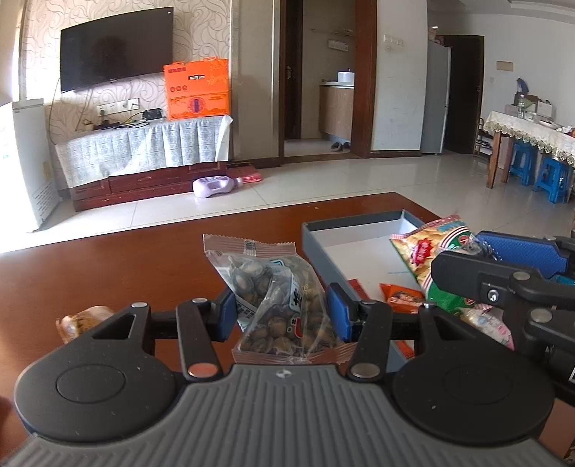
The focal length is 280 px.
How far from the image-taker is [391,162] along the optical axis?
2.691m

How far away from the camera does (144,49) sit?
148.0 centimetres

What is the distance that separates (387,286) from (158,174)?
1777 millimetres

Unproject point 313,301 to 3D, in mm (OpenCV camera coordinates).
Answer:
(13, 34, 133)

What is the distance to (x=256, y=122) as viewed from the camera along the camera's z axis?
2.162 metres

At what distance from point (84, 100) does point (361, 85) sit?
8.550 ft

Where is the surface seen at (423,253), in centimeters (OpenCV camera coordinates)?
(15.1, 2.3, 27.7)

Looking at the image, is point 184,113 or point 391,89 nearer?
point 184,113

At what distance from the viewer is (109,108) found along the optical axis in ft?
5.391

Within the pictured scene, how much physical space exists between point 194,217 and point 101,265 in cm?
120.3

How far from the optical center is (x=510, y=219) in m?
1.550

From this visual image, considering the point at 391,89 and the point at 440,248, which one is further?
the point at 391,89

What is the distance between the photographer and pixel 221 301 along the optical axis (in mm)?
116

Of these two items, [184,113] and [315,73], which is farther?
[315,73]

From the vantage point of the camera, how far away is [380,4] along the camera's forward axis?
192.2 cm

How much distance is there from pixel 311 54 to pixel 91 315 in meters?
3.892

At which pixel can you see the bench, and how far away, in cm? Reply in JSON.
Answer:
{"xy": [102, 273], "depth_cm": 31.4}

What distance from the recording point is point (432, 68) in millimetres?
2542
